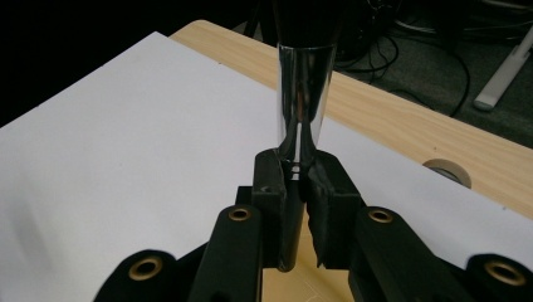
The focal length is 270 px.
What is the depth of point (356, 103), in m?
0.365
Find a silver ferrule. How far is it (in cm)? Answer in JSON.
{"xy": [306, 63], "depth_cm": 7.2}
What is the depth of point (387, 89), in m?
1.214
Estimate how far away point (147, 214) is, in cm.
29.9
